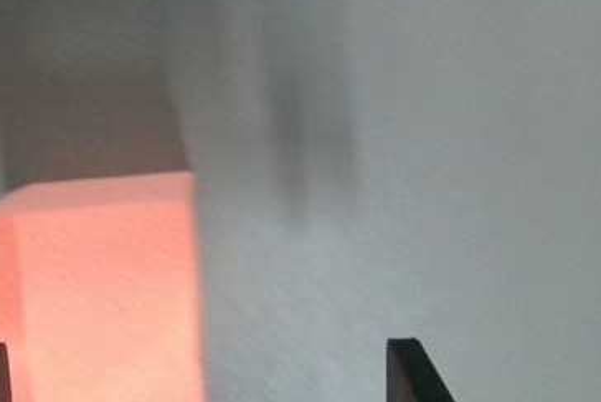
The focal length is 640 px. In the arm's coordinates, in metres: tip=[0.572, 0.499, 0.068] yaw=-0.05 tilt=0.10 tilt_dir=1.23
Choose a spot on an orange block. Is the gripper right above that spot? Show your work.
Orange block: pixel (98, 295)
Going straight down, the gripper lands at: (200, 343)
Gap right in the image ≈ -0.026 m
Gap up in the image ≈ 0.014 m
Image right, in the arm's axes = (cos(yaw), sin(yaw)) = (cos(-0.05), sin(-0.05)) = (0.999, -0.050)
Image up, in the arm's axes = (-sin(yaw), cos(yaw)) = (0.050, 0.999)
Move = gap right × image right + gap up × image up = -0.026 × (0.999, -0.050) + 0.014 × (0.050, 0.999) = (-0.025, 0.015) m
Target = tip + move = (0.572, 0.499) + (-0.025, 0.015) = (0.547, 0.514) m
Length of the move = √((-0.025)² + 0.015²) = 0.029 m
Lined up (within 0.02 m)? 0.029 ≥ 0.02, so no
